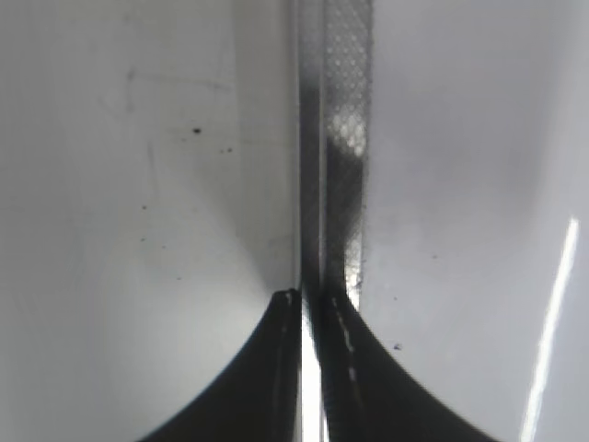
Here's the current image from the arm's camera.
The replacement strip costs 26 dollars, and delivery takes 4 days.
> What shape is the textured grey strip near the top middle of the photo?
Long, narrow and straight
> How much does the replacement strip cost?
26 dollars
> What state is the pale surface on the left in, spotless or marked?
It is marked with dark specks and faint scuffs.
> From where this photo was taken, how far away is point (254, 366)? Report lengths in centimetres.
approximately 8.2 centimetres
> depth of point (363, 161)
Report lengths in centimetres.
approximately 11.6 centimetres
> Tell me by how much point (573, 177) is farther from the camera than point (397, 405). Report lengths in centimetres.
approximately 5.3 centimetres
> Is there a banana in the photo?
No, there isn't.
